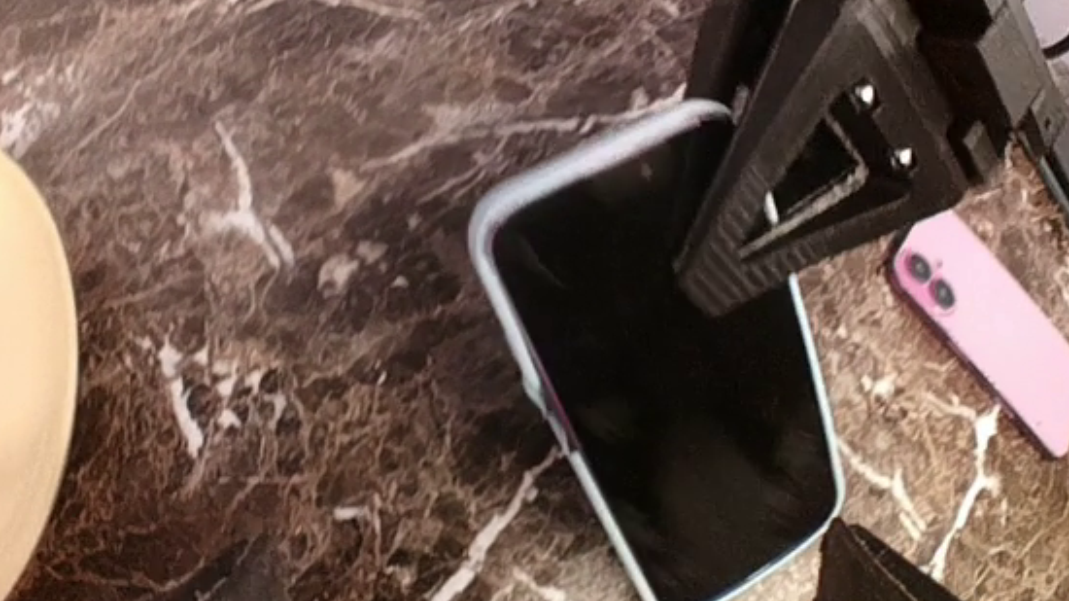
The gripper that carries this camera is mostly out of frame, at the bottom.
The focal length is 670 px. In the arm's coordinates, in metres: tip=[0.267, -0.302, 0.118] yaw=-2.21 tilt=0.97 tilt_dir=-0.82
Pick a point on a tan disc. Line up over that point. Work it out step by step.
Tan disc: pixel (2, 298)
Spot straight below the gripper: (463, 578)
Error right in the image ~ -0.170 m
Error up in the image ~ 0.071 m
Image right, in the arm's axes = (cos(yaw), sin(yaw)) = (cos(-2.21), sin(-2.21)) = (-0.597, -0.803)
Image up, in the arm's axes = (-sin(yaw), cos(yaw)) = (0.803, -0.597)
Move = error right * image right + error up * image up = -0.170 * (-0.597, -0.803) + 0.071 * (0.803, -0.597) = (0.159, 0.094) m
Goal = tip + move = (0.267, -0.302) + (0.159, 0.094) = (0.426, -0.208) m
Distance to move = sqrt(0.159**2 + 0.094**2) = 0.185 m
Lined up before the move (within 0.02 m)? 0.185 >= 0.02, so no
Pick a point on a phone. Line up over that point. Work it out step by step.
Phone: pixel (949, 275)
Spot straight below the gripper: (463, 578)
Error right in the image ~ 0.229 m
Error up in the image ~ 0.121 m
Image right, in the arm's axes = (cos(yaw), sin(yaw)) = (cos(-2.21), sin(-2.21)) = (-0.597, -0.803)
Image up, in the arm's axes = (-sin(yaw), cos(yaw)) = (0.803, -0.597)
Move = error right * image right + error up * image up = 0.229 * (-0.597, -0.803) + 0.121 * (0.803, -0.597) = (-0.040, -0.256) m
Goal = tip + move = (0.267, -0.302) + (-0.040, -0.256) = (0.227, -0.558) m
Distance to move = sqrt((-0.040)**2 + (-0.256)**2) = 0.259 m
Lined up before the move (within 0.02 m)? 0.259 >= 0.02, so no
